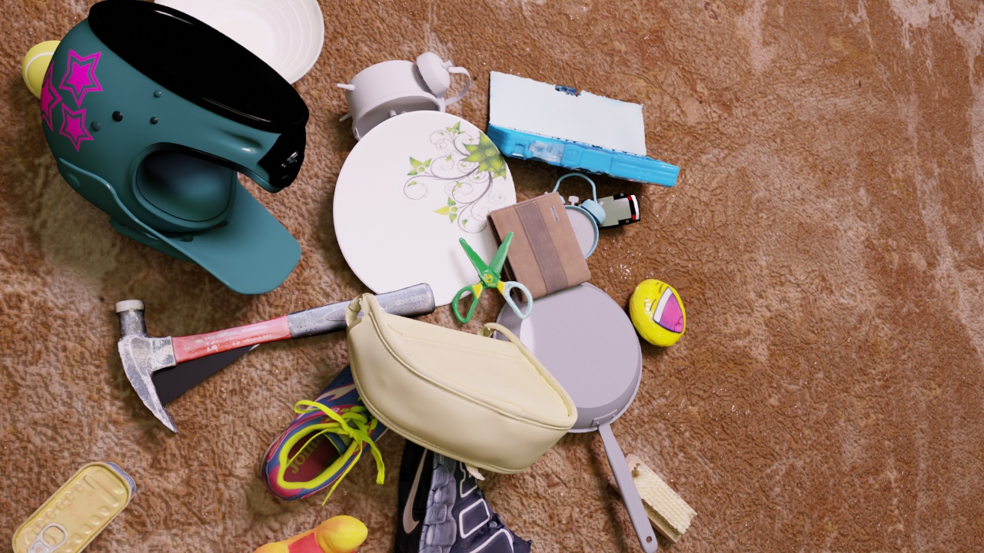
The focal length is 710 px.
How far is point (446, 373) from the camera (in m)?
0.69
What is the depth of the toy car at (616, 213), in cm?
94.4
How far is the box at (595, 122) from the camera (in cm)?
94.5
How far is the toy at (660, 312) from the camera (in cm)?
93.9
